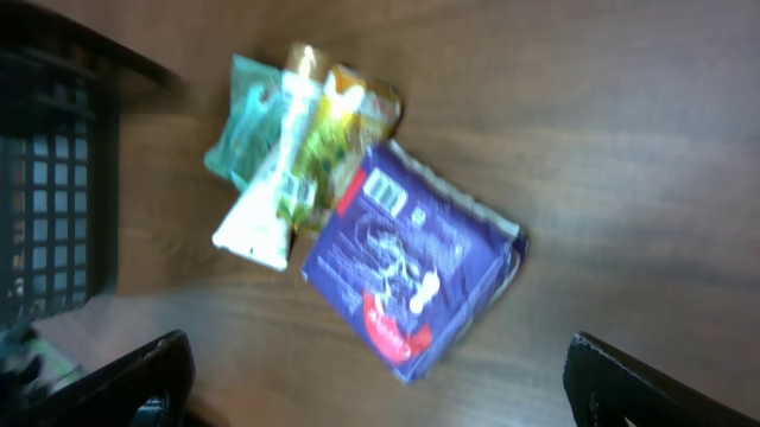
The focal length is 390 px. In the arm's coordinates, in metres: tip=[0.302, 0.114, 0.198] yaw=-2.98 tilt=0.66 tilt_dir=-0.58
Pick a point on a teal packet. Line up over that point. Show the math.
Teal packet: pixel (233, 159)
Going straight down, the gripper lands at: (516, 266)
Offset right in the picture ~ -0.273 m
Offset up in the picture ~ 0.086 m
Picture right, in the arm's axes = (cos(yaw), sin(yaw)) = (cos(-2.98), sin(-2.98)) = (-0.987, -0.161)
Picture up, in the arm's axes = (-sin(yaw), cos(yaw)) = (0.161, -0.987)
Move = offset right * picture right + offset up * picture up = -0.273 * (-0.987, -0.161) + 0.086 * (0.161, -0.987) = (0.283, -0.041) m
Target = tip + move = (0.302, 0.114) + (0.283, -0.041) = (0.585, 0.073) m
Length of the move = sqrt(0.283**2 + (-0.041)**2) = 0.286 m
Lined up to begin with (within 0.02 m)? 0.286 >= 0.02, so no
